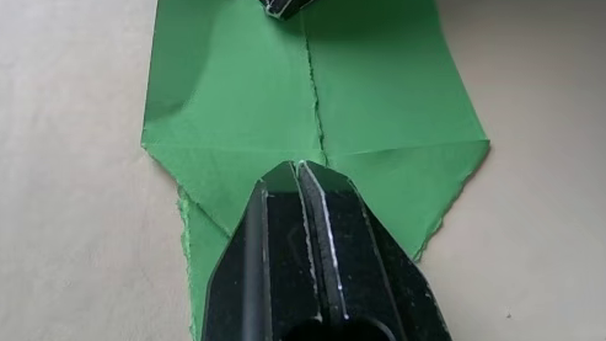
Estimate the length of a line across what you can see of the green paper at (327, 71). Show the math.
Actual size: about 7.7 cm
Edge pixels: (145, 120), (444, 40)
Apparent size = sqrt((444 - 145)^2 + (120 - 40)^2) = 310 px
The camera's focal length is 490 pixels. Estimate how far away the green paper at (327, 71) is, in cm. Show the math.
Depth = focal length * actual size / apparent size = 490 * 7.7 / 310 = 12.2 cm
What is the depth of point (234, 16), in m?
0.124
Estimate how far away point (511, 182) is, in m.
0.107
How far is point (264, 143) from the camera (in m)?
0.106
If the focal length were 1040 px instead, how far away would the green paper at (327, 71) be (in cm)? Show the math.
Depth = focal length * actual size / apparent size = 1040 * 7.7 / 310 = 25.8 cm
